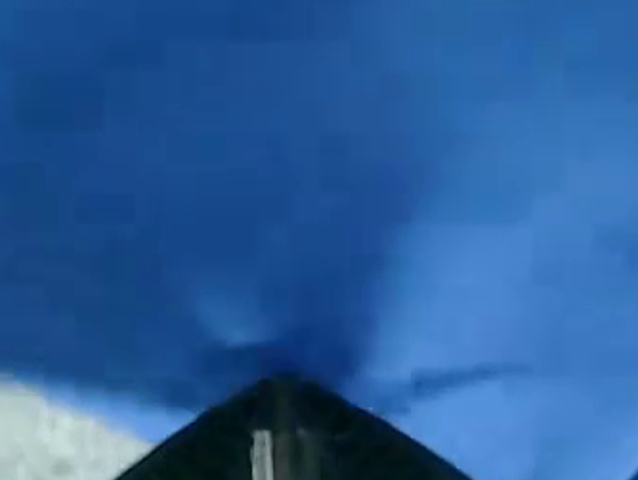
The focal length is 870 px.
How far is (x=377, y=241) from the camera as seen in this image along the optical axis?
12.1cm

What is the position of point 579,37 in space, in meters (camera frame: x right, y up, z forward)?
(0.033, 0.025, 0.109)

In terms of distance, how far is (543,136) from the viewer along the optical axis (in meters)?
0.116

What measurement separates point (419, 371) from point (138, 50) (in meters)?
0.066

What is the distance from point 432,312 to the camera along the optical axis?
0.424 feet

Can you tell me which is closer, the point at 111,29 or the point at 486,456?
the point at 111,29

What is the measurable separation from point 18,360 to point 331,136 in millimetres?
52

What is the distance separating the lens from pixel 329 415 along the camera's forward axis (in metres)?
0.125

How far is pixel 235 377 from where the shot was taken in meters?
0.129

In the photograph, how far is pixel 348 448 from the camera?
0.378 ft

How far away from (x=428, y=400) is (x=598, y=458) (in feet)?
0.121

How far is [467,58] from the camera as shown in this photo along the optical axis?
10.8cm

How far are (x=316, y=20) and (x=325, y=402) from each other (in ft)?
0.192

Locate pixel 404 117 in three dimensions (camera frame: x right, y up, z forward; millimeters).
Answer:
(11, 16, 111)

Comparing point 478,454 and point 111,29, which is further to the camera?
point 478,454

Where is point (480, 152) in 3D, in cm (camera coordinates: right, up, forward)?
(2.2, 1.2, 11.6)

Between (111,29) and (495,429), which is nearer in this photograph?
(111,29)

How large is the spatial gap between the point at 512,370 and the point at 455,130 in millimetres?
45

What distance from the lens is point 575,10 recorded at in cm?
10.6

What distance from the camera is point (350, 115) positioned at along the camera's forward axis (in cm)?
11.0

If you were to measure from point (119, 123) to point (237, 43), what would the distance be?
0.017 m
